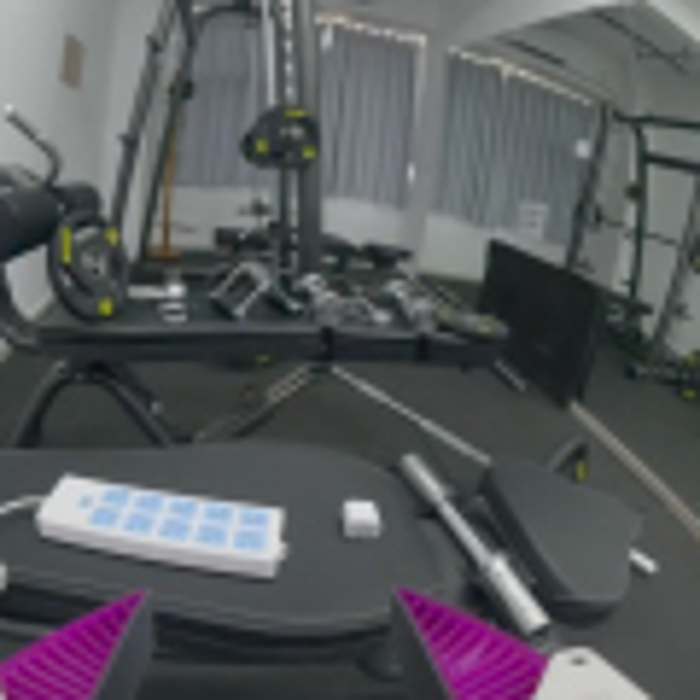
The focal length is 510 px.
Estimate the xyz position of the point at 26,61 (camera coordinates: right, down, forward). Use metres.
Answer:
(-1.438, -1.445, 1.755)

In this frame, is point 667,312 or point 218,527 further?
point 667,312

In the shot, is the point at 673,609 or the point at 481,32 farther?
the point at 481,32

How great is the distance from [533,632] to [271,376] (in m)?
1.932

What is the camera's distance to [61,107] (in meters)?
2.417

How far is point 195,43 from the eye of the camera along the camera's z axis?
3.065 metres

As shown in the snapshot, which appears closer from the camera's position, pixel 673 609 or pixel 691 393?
pixel 673 609

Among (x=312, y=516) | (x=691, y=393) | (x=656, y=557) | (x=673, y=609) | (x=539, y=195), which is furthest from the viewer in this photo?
(x=539, y=195)

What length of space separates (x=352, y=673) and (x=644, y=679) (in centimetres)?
88.1

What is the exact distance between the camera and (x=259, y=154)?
230.4 cm

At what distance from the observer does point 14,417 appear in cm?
158.5

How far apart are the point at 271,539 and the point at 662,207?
5573 mm

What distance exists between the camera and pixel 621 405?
2.890 m

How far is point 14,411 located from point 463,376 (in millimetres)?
2255

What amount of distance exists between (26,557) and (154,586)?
0.164m

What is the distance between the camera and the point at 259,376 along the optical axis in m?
2.358

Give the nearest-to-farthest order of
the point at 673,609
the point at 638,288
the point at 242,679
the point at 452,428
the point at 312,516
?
the point at 312,516, the point at 242,679, the point at 673,609, the point at 452,428, the point at 638,288

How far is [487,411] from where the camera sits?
2432mm

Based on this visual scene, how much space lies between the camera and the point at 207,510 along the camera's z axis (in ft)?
1.930

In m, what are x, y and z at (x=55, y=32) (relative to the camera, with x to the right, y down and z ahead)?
(-1.478, -1.805, 2.004)

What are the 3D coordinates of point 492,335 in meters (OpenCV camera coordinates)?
(0.366, -0.043, 1.270)

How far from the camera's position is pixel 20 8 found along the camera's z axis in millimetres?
1511

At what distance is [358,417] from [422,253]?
135.12 inches
